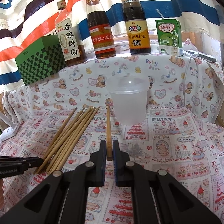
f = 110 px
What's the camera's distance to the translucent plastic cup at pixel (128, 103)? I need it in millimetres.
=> 211 millimetres
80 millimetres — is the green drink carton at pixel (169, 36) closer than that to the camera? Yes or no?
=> no
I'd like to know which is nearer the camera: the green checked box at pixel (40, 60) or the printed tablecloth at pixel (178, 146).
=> the printed tablecloth
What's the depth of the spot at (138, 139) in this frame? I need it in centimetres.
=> 20.9 centimetres
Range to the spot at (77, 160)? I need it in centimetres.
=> 18.8 centimetres
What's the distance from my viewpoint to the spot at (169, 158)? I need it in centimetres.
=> 15.7 centimetres
